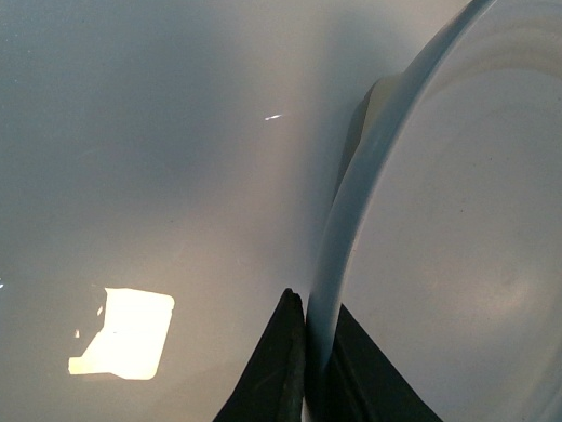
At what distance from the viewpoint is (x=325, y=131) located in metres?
0.442

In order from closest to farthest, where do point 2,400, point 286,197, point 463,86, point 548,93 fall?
point 463,86, point 548,93, point 2,400, point 286,197

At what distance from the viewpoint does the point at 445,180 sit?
0.427 ft

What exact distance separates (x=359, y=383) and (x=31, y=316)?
29.2 centimetres

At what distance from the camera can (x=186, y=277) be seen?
35.8 cm

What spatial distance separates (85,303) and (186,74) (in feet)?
0.651

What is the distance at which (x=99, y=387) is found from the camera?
0.318m

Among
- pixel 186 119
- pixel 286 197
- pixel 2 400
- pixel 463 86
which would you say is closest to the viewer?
pixel 463 86

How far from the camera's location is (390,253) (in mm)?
122

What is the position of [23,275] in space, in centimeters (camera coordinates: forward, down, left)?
(28.9, 4.4, 17.7)

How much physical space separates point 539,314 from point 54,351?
0.982 feet

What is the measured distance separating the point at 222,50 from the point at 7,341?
281mm

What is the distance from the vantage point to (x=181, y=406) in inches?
13.99

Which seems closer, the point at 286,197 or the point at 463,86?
the point at 463,86

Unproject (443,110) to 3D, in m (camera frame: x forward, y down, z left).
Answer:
(0.124, -0.029, -0.047)

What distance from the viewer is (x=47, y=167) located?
29.8 centimetres

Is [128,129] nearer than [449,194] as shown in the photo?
No

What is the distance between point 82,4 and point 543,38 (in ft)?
0.992

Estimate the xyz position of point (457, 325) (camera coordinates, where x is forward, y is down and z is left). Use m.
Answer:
(0.146, 0.038, -0.060)

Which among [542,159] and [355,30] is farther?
[355,30]

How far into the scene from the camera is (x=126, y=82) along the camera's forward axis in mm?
329

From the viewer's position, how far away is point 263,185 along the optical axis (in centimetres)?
40.0

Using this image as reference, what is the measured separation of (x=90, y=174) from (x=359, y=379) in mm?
293
